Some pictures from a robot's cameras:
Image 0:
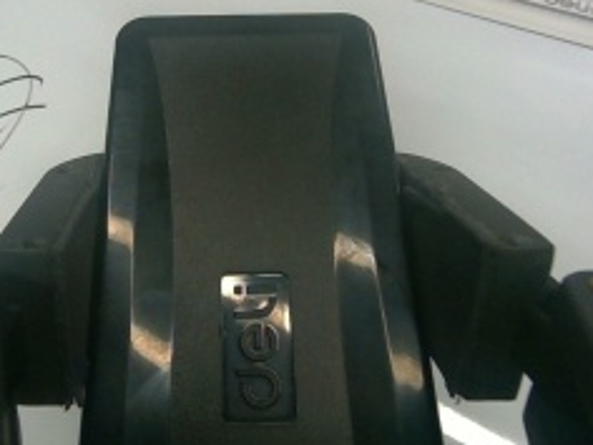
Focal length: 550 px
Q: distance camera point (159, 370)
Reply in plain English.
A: The camera is separated from point (159, 370) by 6.9cm.
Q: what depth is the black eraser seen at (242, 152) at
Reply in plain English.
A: The distance from the camera to the black eraser seen at (242, 152) is 8.3cm.
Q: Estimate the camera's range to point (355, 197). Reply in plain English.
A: In camera coordinates, point (355, 197) has a depth of 8.3cm.
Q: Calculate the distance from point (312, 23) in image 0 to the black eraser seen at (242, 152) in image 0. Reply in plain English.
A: The straight-line distance between point (312, 23) in image 0 and the black eraser seen at (242, 152) in image 0 is 2.8cm.
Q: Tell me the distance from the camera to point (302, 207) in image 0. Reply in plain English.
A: Relative to the camera, point (302, 207) in image 0 sits at a depth of 8.1cm.
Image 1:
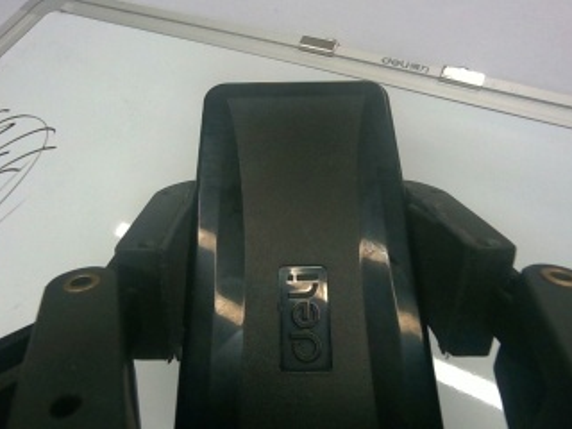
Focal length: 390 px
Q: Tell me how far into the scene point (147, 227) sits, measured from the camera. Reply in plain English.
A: Point (147, 227) has a depth from the camera of 7.2cm.
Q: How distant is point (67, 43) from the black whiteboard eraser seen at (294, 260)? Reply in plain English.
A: The vector from the black whiteboard eraser seen at (294, 260) to point (67, 43) has a length of 21.8cm.
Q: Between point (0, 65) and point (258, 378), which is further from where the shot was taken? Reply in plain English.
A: As for point (258, 378) and point (0, 65), the farther away is point (0, 65).
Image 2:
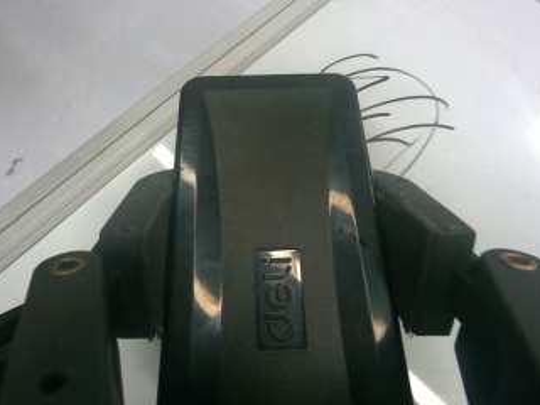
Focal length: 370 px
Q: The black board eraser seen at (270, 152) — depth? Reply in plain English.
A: Relative to the camera, the black board eraser seen at (270, 152) sits at a depth of 8.6cm.
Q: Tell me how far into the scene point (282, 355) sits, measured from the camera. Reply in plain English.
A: The distance between the lens and point (282, 355) is 6.7cm.
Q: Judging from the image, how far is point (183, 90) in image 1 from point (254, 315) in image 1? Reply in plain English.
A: The straight-line distance between point (183, 90) in image 1 and point (254, 315) in image 1 is 15.4cm.
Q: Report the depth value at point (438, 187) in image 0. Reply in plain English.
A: The depth of point (438, 187) in image 0 is 8.5cm.
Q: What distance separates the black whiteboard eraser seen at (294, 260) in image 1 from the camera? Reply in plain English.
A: The z-distance from the camera to the black whiteboard eraser seen at (294, 260) in image 1 is 7.6cm.
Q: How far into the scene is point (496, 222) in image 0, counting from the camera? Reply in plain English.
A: The scene depth at point (496, 222) in image 0 is 7.6cm.
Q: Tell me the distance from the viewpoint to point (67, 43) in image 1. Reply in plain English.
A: The distance from the camera to point (67, 43) in image 1 is 21.7cm.
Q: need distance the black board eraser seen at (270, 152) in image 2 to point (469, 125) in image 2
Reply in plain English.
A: The black board eraser seen at (270, 152) in image 2 and point (469, 125) in image 2 sit about 9.2cm from each other.
